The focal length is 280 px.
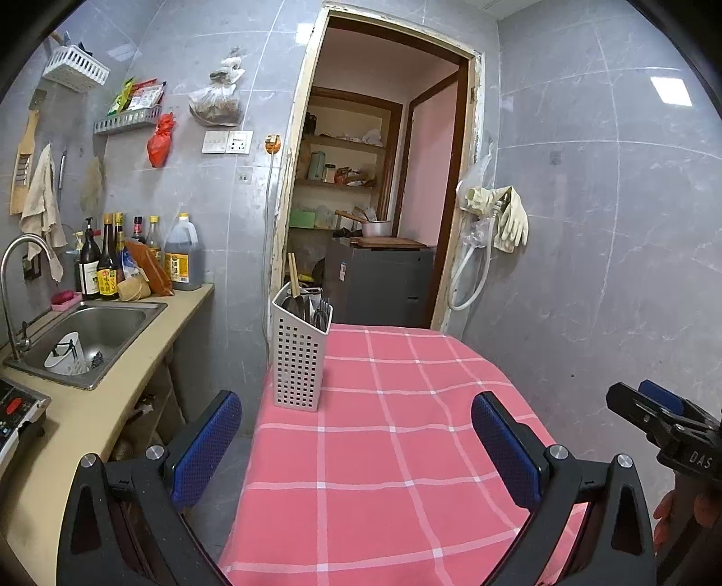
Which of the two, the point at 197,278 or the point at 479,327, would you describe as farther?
the point at 479,327

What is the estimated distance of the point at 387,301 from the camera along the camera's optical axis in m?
1.522

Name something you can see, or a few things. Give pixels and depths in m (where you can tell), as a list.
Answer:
- white perforated caddy (299, 359): 0.376 m
- pink checked cloth (388, 451): 0.340 m
- sink (97, 336)

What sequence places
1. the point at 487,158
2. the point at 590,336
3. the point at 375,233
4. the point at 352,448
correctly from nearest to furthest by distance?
the point at 352,448
the point at 590,336
the point at 487,158
the point at 375,233

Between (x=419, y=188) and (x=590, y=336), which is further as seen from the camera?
(x=419, y=188)

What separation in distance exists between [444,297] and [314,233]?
1.357 metres

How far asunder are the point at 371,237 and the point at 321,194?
2.628ft

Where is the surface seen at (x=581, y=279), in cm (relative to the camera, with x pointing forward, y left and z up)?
(63.8, -67.9, 10.5)

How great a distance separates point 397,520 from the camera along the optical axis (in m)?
0.227

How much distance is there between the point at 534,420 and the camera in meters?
0.412

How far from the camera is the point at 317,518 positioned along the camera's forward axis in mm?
224

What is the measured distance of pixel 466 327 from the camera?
1212 millimetres

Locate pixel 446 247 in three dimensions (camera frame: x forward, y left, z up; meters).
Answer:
(1.146, -0.389, 0.291)

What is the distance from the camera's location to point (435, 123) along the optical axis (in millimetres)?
1473

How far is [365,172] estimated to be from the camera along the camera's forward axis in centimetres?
214.5

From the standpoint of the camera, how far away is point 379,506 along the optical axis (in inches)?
9.71

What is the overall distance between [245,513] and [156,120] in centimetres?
109.1

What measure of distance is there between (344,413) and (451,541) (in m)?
0.255
